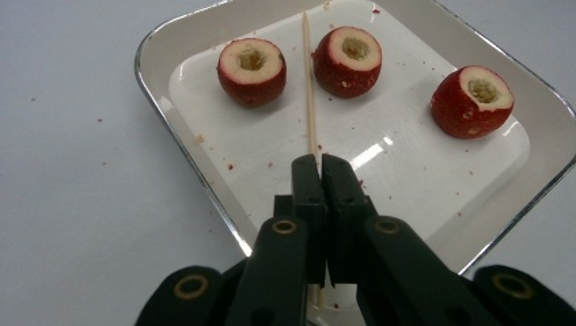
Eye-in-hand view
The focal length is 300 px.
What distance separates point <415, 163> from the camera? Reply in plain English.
Point <415, 163> appears at a camera distance of 5 inches.

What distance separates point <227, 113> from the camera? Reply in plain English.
Point <227, 113> appears at a camera distance of 5 inches.

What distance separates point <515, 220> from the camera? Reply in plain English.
Point <515, 220> appears at a camera distance of 4 inches.

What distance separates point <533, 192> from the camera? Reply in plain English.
Point <533, 192> appears at a camera distance of 4 inches.

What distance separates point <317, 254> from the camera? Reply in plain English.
Point <317, 254> appears at a camera distance of 3 inches.

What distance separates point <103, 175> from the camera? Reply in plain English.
Point <103, 175> appears at a camera distance of 5 inches.

